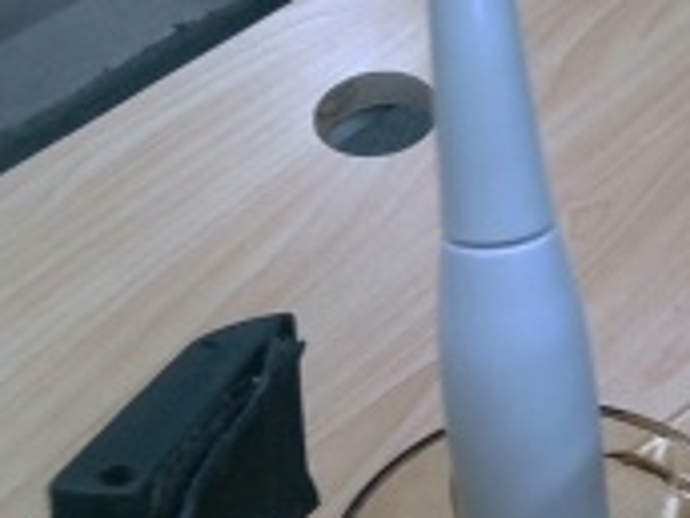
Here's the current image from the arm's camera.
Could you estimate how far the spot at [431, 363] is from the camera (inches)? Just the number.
10.7

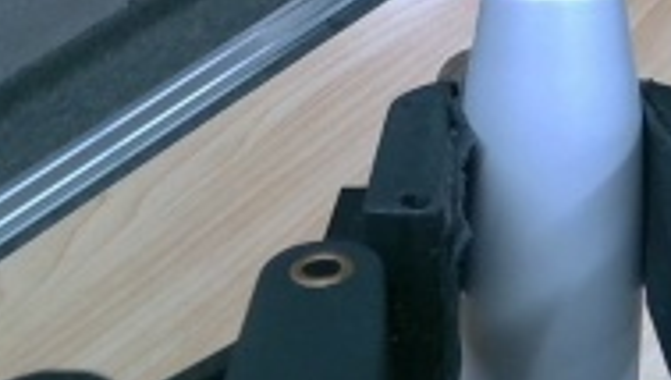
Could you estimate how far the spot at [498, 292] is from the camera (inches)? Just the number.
3.5

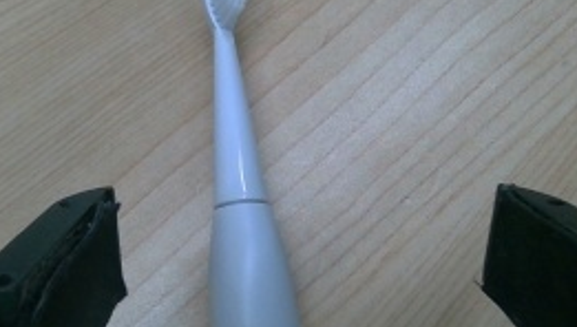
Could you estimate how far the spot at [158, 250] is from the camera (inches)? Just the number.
5.7

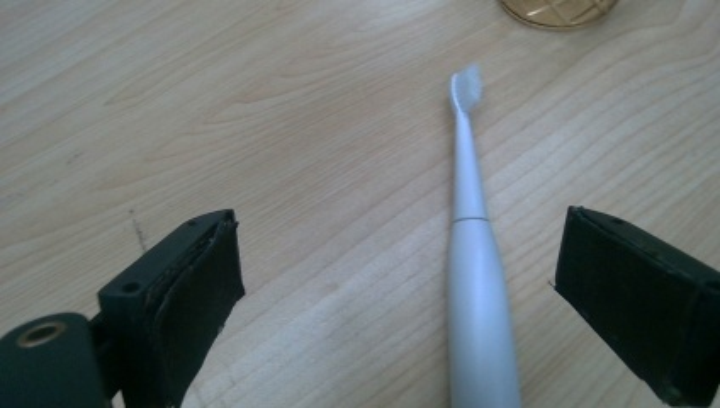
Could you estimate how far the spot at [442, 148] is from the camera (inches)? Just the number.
7.5

